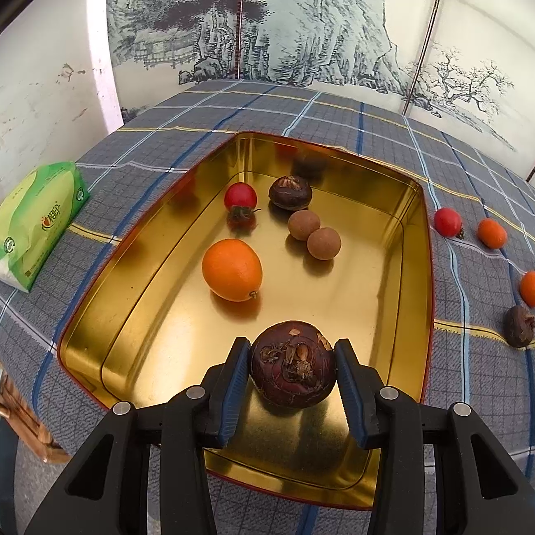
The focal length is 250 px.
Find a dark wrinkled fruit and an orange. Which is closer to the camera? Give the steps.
Dark wrinkled fruit: at (291, 359), depth ≈ 10.1 cm
Orange: at (231, 268), depth ≈ 14.2 cm
Comparison: 10.1 < 14.2
Closer to the camera: dark wrinkled fruit
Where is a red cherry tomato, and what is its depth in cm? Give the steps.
Pixel: (240, 194)
Endpoints: (224, 196), (256, 195)
Apparent size = √((256 − 224)² + (196 − 195)²) = 32 px
Actual size ≈ 2.5 cm
Distance from the camera = focal length × actual size / apparent size = 250 × 2.5 / 32 = 19.5 cm
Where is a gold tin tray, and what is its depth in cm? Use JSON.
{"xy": [149, 327], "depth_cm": 14.8}
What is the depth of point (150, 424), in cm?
6.2
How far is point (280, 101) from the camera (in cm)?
40.2
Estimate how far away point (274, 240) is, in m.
0.200
